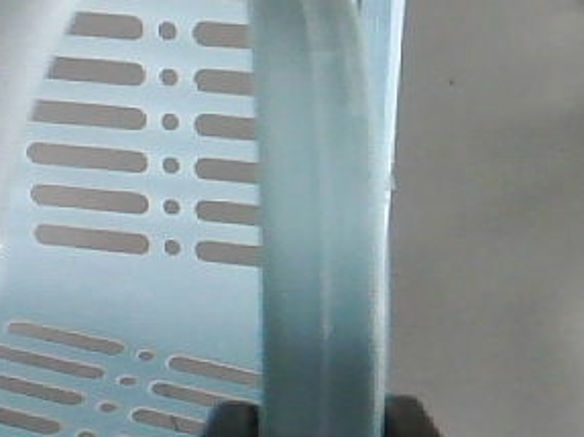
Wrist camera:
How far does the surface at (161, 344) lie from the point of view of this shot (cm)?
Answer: 36.3cm.
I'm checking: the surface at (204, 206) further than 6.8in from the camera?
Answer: Yes.
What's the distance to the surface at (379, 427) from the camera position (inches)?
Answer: 4.2in.
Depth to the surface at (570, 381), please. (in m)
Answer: 1.749m.
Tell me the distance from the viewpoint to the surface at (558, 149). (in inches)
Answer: 67.2in.
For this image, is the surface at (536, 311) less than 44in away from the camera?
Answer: No.
